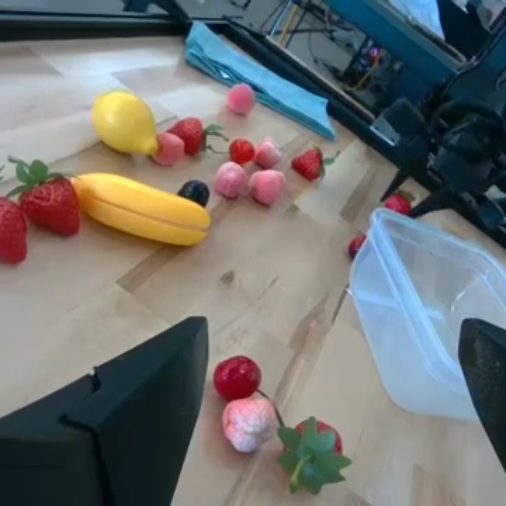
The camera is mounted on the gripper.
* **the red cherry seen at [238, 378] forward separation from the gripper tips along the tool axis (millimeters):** 145
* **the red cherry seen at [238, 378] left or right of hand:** left
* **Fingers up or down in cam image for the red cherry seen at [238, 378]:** down
